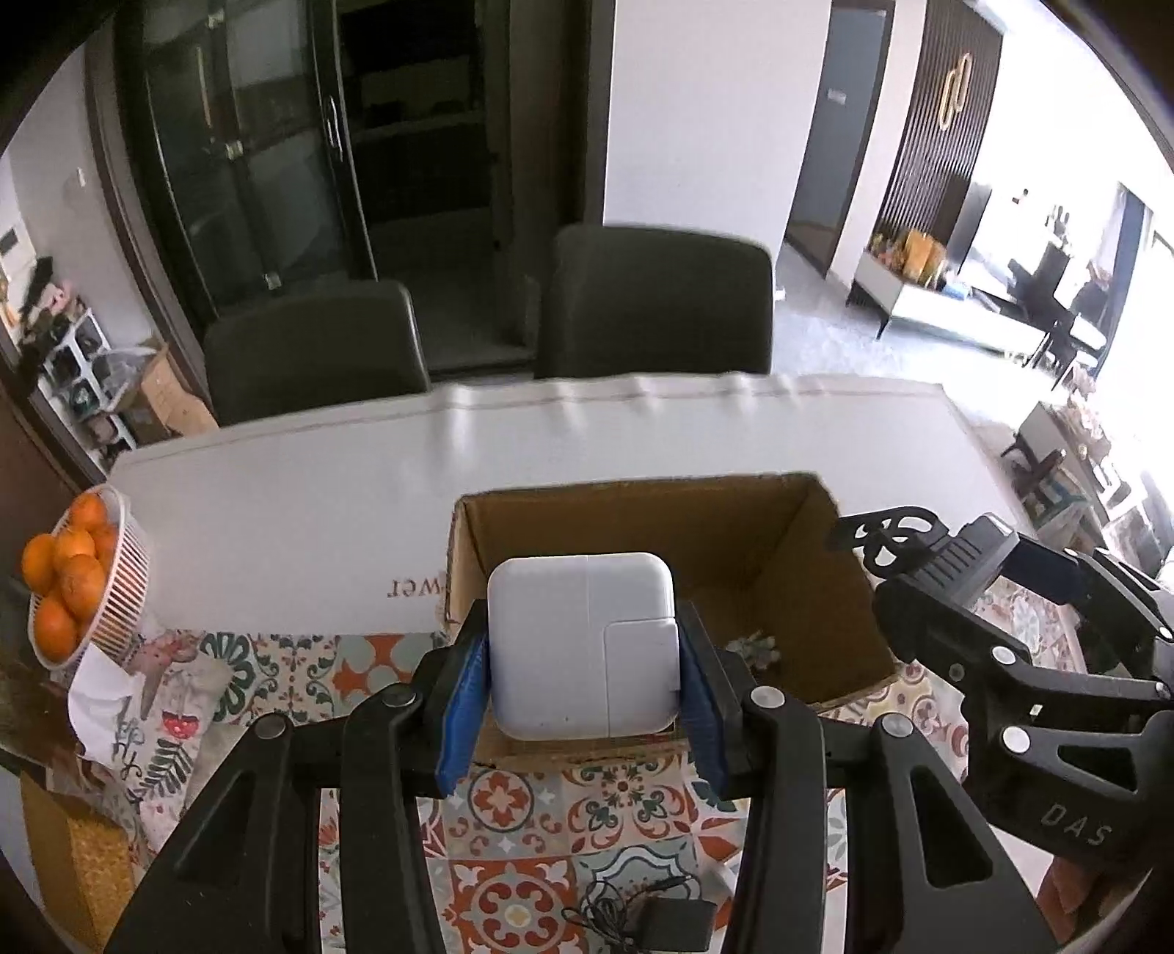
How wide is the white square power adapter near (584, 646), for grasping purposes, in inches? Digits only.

1.7

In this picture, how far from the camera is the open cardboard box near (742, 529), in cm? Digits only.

30.8

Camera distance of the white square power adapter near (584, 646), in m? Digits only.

0.097

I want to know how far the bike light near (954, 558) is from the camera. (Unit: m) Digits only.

0.108

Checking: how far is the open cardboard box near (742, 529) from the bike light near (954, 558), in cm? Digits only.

20.1

